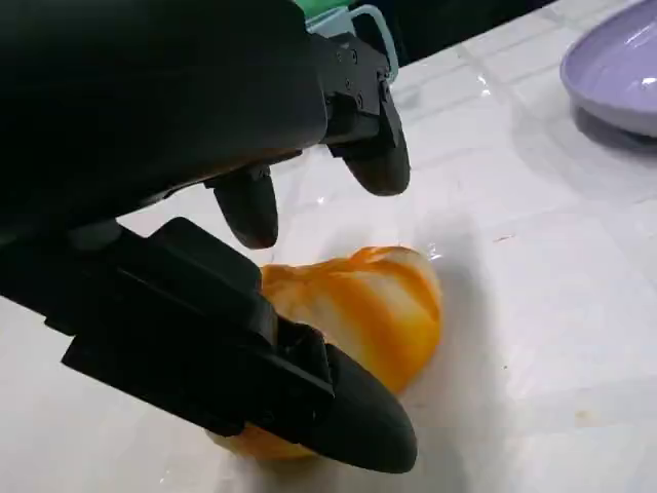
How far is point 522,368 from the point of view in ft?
0.47

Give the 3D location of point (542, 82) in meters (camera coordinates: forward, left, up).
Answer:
(0.305, -0.159, 0.127)

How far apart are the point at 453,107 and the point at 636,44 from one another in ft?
0.42

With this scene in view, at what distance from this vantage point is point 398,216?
0.25 meters

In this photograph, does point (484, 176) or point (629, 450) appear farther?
point (484, 176)

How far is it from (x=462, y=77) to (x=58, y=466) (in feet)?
1.41

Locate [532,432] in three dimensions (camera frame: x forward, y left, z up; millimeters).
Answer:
(123, -61, -57)

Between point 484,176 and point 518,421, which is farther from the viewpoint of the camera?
point 484,176

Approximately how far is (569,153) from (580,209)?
52 millimetres

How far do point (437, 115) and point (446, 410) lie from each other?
0.27m

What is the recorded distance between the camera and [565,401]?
12.7 cm

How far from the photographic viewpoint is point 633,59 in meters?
0.25

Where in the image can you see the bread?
[375,307]

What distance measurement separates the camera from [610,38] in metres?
0.25

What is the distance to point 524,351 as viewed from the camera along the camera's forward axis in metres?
0.15

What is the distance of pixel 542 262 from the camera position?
17.6 cm

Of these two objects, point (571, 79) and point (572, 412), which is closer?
point (572, 412)

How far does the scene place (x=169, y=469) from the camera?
175 millimetres
